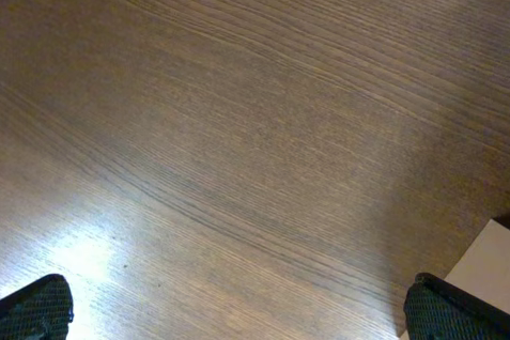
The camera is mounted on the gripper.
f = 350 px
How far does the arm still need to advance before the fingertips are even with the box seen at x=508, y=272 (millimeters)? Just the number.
105
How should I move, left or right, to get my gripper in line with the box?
right
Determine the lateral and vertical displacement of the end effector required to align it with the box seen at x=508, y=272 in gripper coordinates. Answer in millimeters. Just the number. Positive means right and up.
176, -91
